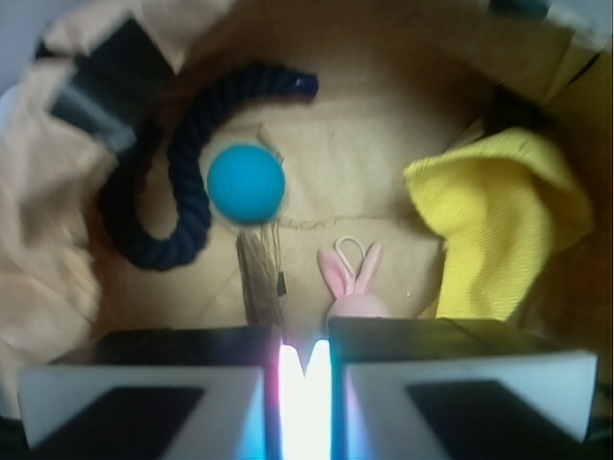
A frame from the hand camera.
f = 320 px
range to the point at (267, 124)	18.9 cm
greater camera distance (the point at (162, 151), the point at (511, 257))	The point at (162, 151)
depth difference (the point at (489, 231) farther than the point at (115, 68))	7.5 cm
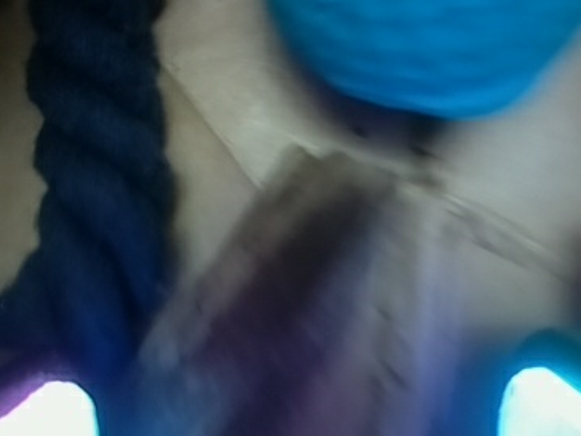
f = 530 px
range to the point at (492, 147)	7.7 cm
